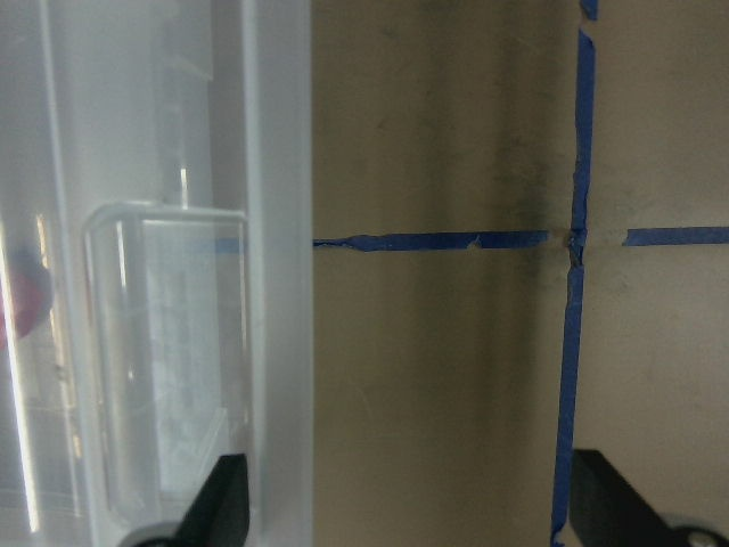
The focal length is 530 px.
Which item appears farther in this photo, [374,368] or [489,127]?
[374,368]

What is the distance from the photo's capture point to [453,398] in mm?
329

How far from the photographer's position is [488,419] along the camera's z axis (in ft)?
1.089

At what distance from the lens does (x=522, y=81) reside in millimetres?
292

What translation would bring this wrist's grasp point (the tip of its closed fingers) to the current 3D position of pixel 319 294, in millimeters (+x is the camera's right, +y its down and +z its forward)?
(-42, -45, 155)

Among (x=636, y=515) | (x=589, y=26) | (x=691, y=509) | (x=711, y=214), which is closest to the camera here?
(x=636, y=515)

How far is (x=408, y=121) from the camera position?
296 millimetres

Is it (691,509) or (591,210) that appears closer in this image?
(591,210)

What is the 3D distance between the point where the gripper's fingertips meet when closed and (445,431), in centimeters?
18.2

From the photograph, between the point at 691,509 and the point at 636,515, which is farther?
the point at 691,509

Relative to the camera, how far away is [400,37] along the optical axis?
0.941ft

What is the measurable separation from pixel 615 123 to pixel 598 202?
4.5cm

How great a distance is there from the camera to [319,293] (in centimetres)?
31.4

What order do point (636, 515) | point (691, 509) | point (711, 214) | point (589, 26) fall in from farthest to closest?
point (691, 509) → point (711, 214) → point (589, 26) → point (636, 515)

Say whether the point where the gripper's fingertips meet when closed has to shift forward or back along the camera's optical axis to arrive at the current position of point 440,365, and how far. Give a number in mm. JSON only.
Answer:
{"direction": "forward", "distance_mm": 165}

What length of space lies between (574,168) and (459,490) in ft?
0.702

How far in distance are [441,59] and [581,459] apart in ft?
0.738

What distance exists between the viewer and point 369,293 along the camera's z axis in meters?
0.315

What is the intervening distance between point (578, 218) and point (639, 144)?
53 millimetres

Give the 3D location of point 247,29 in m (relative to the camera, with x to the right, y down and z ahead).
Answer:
(-0.067, -0.130, 0.284)

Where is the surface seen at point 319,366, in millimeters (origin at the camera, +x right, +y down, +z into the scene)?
(-32, 59, 324)

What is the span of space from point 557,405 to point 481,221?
5.00 inches

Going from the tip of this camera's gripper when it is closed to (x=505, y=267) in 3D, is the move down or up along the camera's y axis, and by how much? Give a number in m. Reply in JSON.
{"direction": "up", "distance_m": 0.062}

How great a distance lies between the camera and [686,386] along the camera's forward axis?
32.9 centimetres

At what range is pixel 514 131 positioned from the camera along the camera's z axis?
297mm

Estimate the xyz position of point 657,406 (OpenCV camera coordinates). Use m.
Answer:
(0.181, 0.086, 0.332)

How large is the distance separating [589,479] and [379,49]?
23.8 cm
